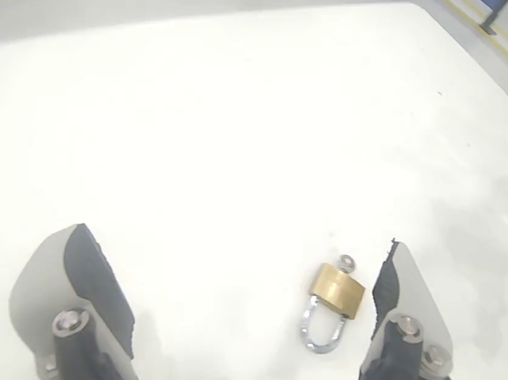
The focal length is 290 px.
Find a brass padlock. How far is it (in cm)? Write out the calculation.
Pixel: (334, 287)
Edge pixels: (314, 352), (349, 256)
Size in the image = sqrt((349 - 314)^2 + (352 - 256)^2) = 102 px
True size: about 9.8 cm
Distance from the camera = focal length * true size / size in the image = 290 * 9.8 / 102 = 27.9 cm
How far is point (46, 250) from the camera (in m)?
0.094
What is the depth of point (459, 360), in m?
0.281
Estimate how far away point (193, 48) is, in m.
0.369
